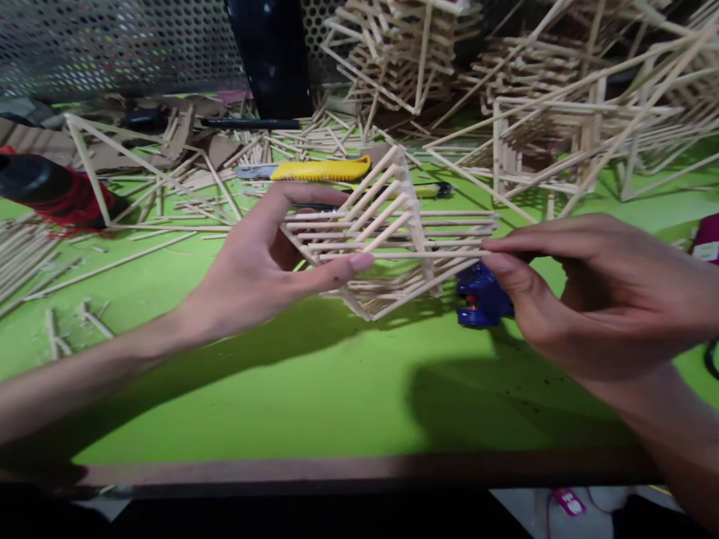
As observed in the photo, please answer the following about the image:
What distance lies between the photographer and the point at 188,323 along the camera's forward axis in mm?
111

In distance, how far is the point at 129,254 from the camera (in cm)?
23.6

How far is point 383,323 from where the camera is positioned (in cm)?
22.8

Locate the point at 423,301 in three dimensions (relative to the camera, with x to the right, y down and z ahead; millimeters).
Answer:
(60, 42, 240)

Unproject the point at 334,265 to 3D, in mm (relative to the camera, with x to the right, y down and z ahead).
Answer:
(-13, -2, 116)

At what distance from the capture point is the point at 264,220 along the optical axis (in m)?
0.120

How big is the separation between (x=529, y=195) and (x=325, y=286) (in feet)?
1.019

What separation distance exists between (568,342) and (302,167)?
12.25 inches

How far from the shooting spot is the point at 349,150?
309mm

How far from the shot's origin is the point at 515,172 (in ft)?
0.967

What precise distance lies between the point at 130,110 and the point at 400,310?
20.16 inches

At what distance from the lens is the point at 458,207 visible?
291 mm

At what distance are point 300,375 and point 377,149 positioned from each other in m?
0.343

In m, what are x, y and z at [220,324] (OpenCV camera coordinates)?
(-0.071, 0.038, 0.112)

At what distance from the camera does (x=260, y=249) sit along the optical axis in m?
0.119

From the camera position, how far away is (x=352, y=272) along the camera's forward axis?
0.398ft

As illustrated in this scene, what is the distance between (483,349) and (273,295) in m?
0.205
